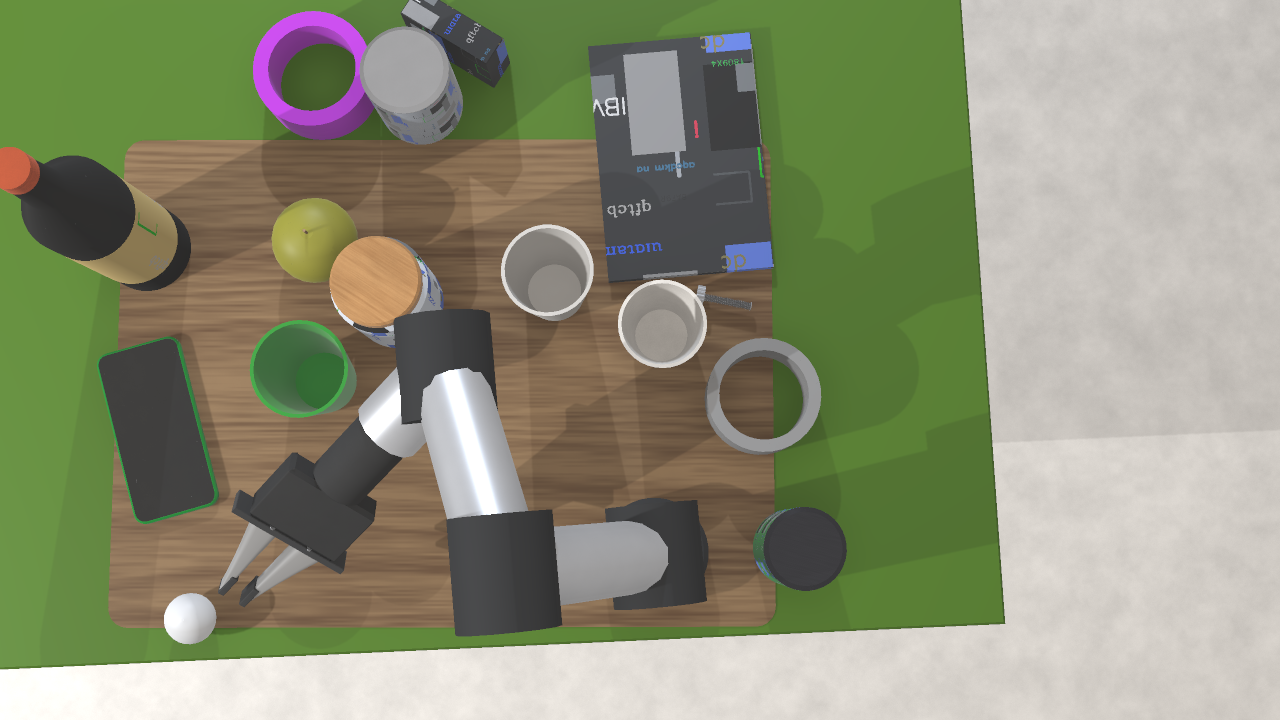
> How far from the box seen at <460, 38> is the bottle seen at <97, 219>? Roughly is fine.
Estimated: 0.3 m.
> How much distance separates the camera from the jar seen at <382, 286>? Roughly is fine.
1.2 m or so.
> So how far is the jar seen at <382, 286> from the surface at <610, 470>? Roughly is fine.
The distance is about 0.3 m.
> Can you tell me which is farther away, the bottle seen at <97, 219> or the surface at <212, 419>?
The surface at <212, 419> is the farther one.
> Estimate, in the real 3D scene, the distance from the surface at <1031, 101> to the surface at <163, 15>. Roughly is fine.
1.3 m or so.
